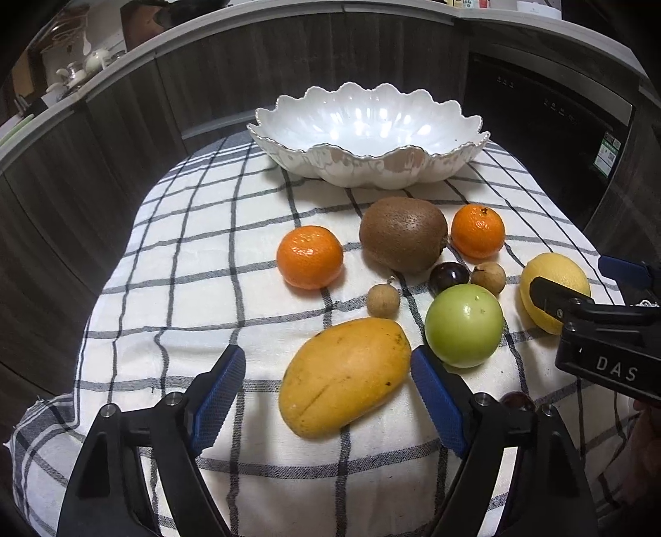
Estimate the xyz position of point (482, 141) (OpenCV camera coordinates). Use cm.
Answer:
(15.6, -14.0, 19.3)

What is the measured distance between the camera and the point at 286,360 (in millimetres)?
148

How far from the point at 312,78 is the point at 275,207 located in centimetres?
65.5

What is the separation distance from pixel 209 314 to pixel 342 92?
1.264ft

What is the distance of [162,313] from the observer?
0.576 feet

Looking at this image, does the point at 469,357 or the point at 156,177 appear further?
the point at 156,177

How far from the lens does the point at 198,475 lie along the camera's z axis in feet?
0.128

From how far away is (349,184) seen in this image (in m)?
0.220

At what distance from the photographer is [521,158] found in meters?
0.471

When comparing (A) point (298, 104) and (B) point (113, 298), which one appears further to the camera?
(A) point (298, 104)

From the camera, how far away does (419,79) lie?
60.0cm

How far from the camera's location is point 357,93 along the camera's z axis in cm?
33.3

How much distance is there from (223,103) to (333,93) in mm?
524

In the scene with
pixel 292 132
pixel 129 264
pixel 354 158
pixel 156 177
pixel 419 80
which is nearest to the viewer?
pixel 354 158

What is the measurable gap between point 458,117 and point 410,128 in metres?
0.080

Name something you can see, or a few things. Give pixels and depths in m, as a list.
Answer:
- mango [345, 376]: 0.108 m

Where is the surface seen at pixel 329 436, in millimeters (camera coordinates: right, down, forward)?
(1, 84, 119)

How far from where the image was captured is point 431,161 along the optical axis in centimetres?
18.3
